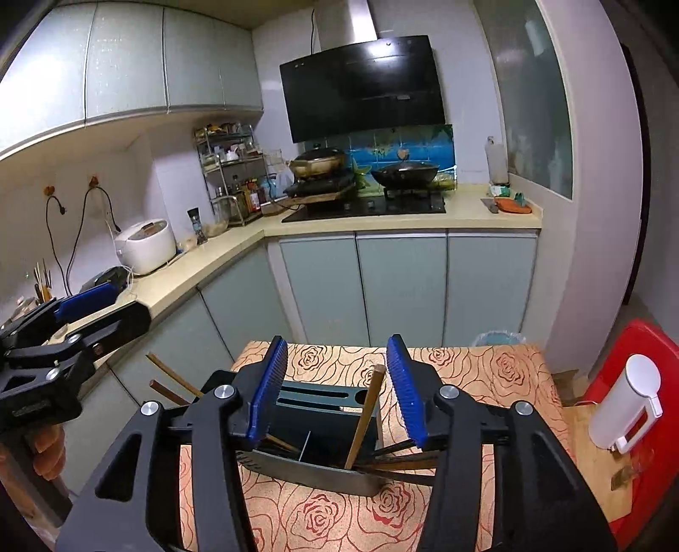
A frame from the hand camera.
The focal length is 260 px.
nearer to lens (point column 149, row 223 / point column 257, row 77):
Point column 149, row 223
depth reading for point column 246, row 99:
122.4 cm
point column 543, row 245 depth estimate:
73.4 cm
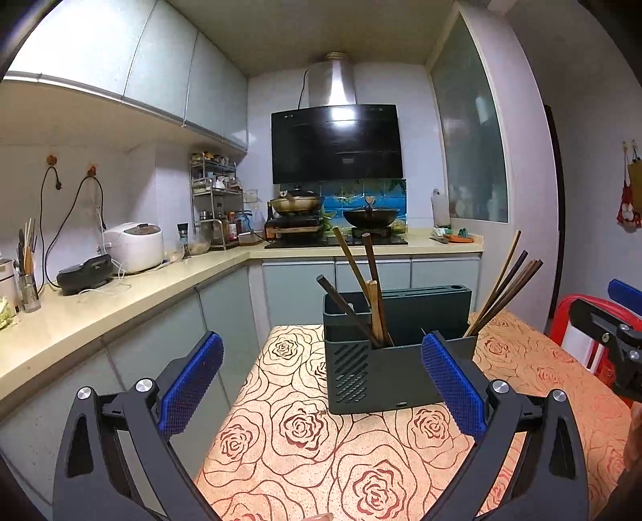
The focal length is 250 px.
nearer to lens (point column 276, row 190 / point column 494, row 256):
Point column 494, row 256
depth reading for point column 379, row 230:
139.9 cm
point column 267, row 474 depth estimate:
20.5 cm
